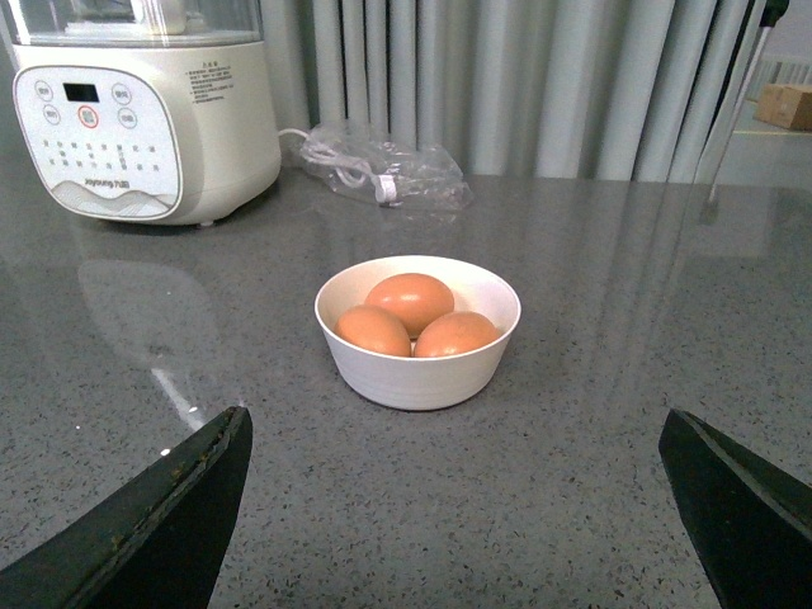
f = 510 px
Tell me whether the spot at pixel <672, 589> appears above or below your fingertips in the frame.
below
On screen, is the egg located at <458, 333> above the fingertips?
yes
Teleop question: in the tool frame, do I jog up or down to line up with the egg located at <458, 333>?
down
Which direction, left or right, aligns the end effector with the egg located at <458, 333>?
right
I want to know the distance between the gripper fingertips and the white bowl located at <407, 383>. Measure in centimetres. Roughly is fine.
16 cm
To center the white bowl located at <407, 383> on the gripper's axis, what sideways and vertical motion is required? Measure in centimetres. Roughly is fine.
left: 1 cm / down: 9 cm
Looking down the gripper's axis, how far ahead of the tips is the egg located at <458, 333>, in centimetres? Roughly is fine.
15 cm
